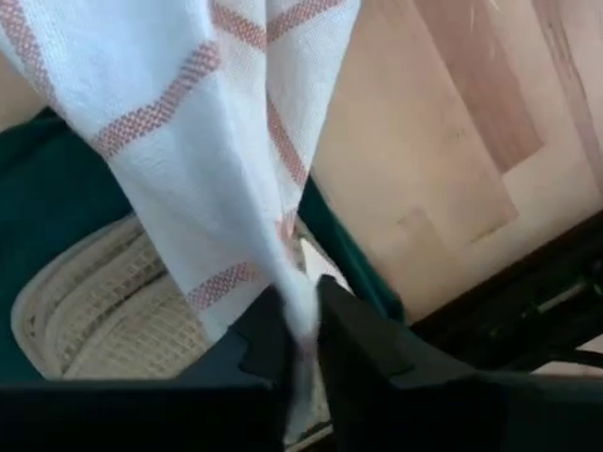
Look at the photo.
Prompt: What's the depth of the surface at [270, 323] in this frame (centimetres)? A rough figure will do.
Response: 8

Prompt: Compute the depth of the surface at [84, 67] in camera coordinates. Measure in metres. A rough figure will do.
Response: 0.10

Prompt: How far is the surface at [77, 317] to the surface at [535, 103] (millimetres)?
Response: 256

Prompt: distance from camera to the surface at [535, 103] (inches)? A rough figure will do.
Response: 8

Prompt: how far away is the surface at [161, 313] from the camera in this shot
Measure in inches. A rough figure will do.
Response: 8

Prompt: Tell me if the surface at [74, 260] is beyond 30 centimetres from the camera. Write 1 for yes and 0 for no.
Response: 0

